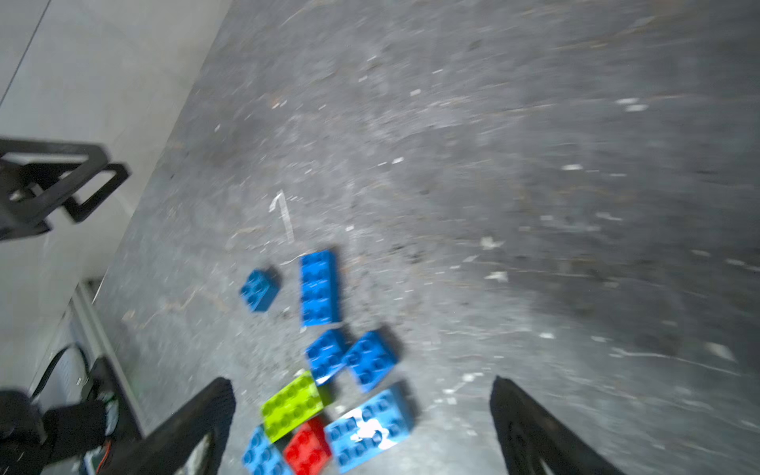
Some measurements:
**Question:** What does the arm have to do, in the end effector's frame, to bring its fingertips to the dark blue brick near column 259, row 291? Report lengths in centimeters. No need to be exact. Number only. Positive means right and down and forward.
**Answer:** (-11, 8, 16)

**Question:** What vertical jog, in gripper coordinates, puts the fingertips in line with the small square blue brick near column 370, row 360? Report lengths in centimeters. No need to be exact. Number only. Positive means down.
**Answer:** 9

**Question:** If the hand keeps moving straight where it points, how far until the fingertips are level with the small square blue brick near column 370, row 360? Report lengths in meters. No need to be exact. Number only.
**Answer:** 0.09

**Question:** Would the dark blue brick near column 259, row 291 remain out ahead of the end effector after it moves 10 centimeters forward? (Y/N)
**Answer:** Y

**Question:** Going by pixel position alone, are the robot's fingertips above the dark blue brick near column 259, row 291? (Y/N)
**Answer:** N

